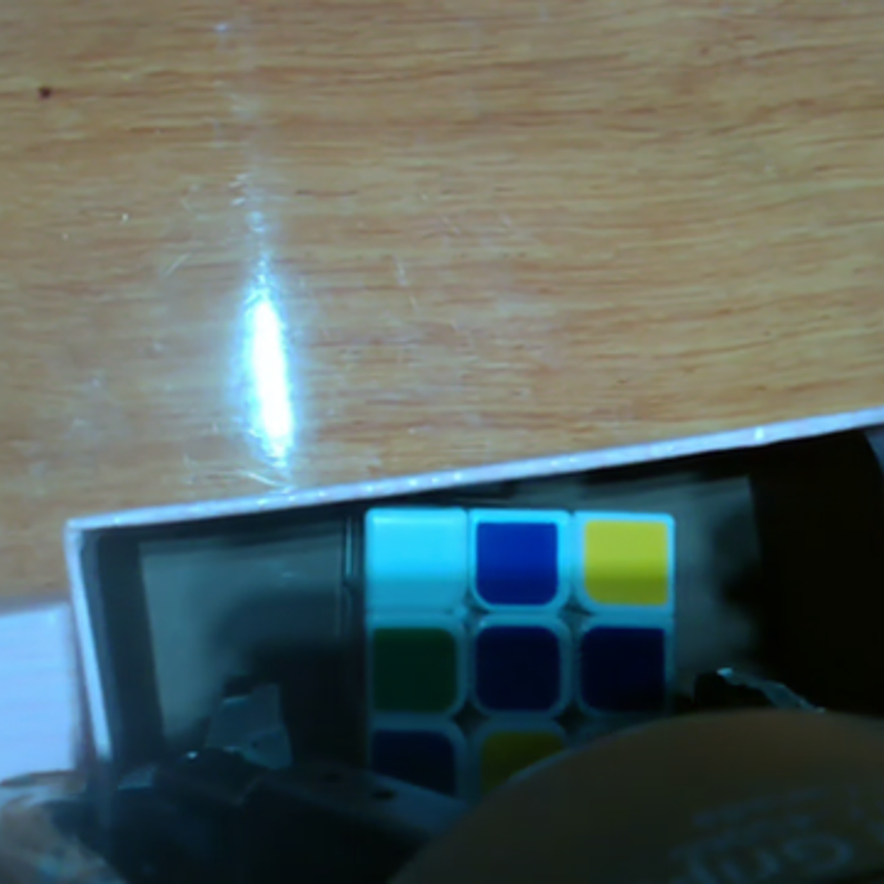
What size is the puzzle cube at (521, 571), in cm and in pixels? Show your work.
Actual size ≈ 1.7 cm
Edge pixels: (521, 511), (521, 610)
Size in the image = 610 - 511 = 99 px
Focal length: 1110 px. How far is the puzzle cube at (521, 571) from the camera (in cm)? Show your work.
Depth = focal length * actual size / size in the image = 1110 * 1.7 / 99 = 19.1 cm
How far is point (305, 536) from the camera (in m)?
0.253
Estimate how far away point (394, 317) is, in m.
0.258
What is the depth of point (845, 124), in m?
0.261
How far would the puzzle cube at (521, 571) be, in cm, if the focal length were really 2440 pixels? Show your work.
Depth = focal length * actual size / size in the image = 2440 * 1.7 / 99 = 41.9 cm
